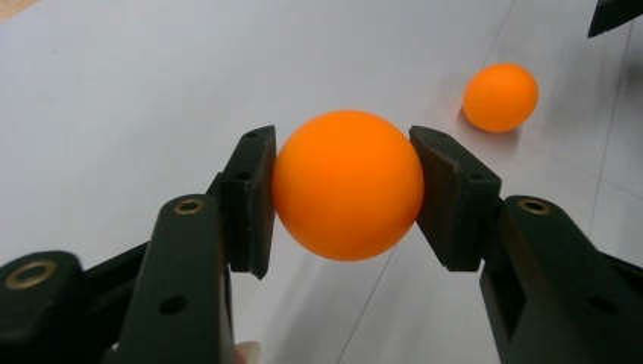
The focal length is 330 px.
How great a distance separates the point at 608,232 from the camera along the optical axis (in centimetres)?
18.5

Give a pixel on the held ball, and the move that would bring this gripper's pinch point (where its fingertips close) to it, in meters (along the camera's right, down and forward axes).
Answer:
(348, 196), offset (0.002, 0.008, -0.030)

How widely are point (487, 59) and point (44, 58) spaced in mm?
305

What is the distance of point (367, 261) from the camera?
6.54 inches

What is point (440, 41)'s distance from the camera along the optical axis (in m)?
0.25

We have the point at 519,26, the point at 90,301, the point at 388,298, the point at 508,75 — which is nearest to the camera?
the point at 90,301

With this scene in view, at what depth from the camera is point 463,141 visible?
8.17 inches

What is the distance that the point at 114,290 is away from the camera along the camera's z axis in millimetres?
68

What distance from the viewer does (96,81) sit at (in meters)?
0.20

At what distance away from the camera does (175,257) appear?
60mm

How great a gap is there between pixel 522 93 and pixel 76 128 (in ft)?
0.83

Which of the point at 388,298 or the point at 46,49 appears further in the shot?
the point at 46,49

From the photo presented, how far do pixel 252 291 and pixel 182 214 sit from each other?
9.4cm

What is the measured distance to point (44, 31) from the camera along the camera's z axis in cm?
22.2

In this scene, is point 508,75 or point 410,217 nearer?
point 410,217

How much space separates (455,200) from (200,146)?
0.15m

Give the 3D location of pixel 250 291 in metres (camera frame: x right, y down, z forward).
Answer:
(-0.033, 0.051, 0.154)

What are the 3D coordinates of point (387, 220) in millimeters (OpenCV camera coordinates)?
(16, 9, 80)
